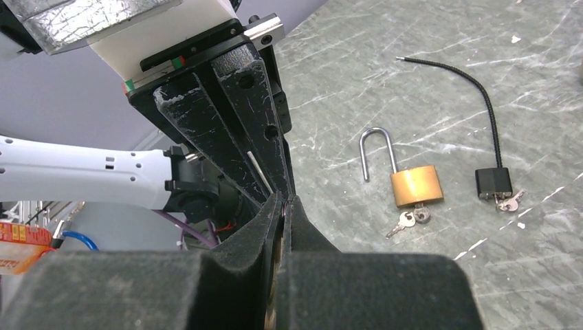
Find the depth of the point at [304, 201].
453mm
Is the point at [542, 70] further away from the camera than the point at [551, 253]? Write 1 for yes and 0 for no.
1
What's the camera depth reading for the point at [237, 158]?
157mm
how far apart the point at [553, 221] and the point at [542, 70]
197mm
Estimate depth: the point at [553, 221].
318mm
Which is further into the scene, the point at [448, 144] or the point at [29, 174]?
the point at [448, 144]
